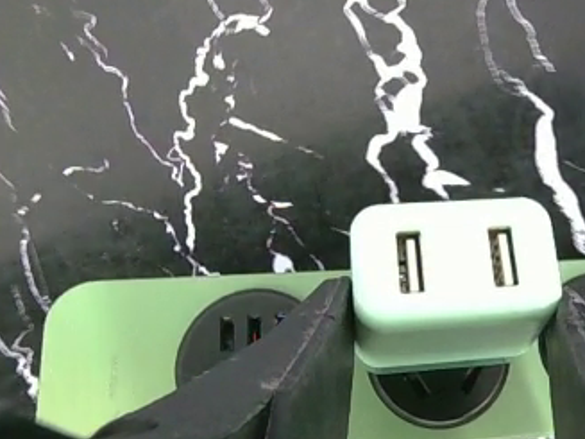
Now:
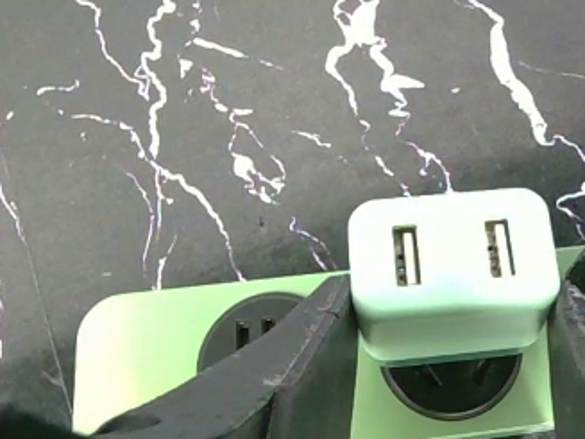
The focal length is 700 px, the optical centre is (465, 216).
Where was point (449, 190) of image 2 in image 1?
hidden
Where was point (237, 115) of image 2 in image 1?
[275, 208]
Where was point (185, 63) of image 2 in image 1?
[220, 146]
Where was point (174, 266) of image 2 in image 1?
hidden
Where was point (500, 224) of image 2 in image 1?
moved
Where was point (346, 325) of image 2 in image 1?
on the gripper
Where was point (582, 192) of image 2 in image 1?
out of view
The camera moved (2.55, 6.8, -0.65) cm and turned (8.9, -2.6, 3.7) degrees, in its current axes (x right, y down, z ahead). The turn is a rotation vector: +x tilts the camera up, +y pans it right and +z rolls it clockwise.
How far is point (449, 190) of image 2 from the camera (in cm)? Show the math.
Same point in image 1: hidden, so can't triangulate
Depth by eye: about 22.2 cm
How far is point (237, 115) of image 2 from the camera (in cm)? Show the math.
Same point in image 1: (275, 208)
Lens distortion: small
With the camera's turn undone = (275, 208) rotated by (-8.9, 2.6, -3.7) degrees = (310, 328)
Parallax in y = 328 - 115 = 213 px
Pixels from centre = 328 - 216 = 112 px
Depth = (focal length * move down - pixels from centre * move ahead) / parallax = (700 * 6.8 - 112 * (-0.65)) / 213 = (4760 - (-72.8)) / 213 = 4832.8 / 213 = 22.7 cm
